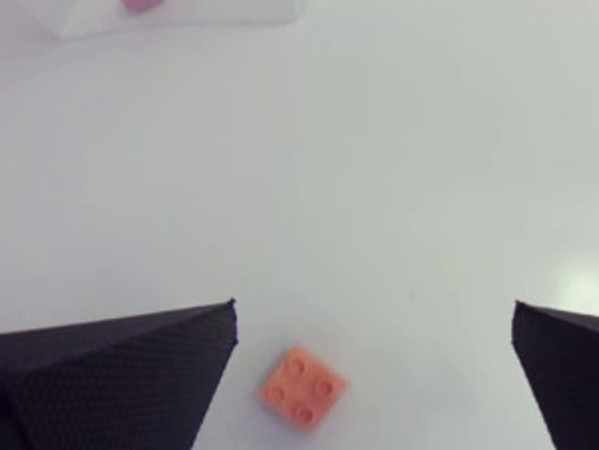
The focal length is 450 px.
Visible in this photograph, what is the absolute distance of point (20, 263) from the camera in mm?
279

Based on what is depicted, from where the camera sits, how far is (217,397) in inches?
9.01

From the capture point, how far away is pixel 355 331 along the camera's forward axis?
22.6 cm

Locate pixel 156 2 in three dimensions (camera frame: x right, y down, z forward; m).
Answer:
(-0.110, -0.156, 0.289)

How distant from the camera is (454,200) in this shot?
235mm

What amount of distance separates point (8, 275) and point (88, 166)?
101 mm

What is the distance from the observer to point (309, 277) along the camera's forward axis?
0.781 ft

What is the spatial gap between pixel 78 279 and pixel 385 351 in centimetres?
19.2

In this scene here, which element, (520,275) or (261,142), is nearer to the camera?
(520,275)

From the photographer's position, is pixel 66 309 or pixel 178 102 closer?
pixel 66 309

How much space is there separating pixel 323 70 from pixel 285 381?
0.609 feet

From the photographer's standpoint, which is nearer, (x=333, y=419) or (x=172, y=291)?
(x=333, y=419)

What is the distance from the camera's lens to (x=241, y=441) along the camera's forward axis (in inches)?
8.65

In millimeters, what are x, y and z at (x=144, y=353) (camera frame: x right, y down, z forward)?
(-27, 22, 73)

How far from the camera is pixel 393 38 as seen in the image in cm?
27.4

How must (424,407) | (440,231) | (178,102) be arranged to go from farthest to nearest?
1. (178,102)
2. (440,231)
3. (424,407)

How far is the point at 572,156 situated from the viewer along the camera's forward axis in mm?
229

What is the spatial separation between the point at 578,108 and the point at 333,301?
0.191 meters

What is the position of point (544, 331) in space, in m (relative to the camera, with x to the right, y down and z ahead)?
(0.051, 0.023, 0.084)

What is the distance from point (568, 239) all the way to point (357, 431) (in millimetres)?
152

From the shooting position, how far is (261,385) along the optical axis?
22.7 centimetres

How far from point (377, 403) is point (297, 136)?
156 millimetres

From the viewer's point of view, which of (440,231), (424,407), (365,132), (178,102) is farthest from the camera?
(178,102)
